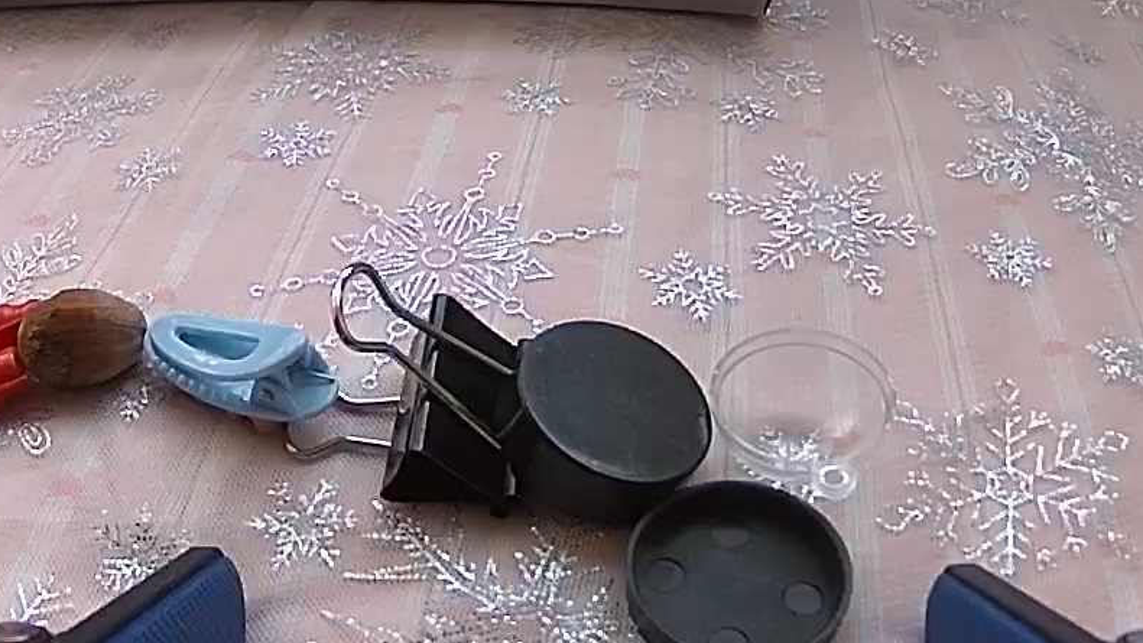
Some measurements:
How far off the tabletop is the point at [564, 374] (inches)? 0.6 inches.
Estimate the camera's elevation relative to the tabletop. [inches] 5.3 inches.
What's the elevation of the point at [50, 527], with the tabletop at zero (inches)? 0.0 inches.
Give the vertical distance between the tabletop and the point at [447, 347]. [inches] 0.6 inches.
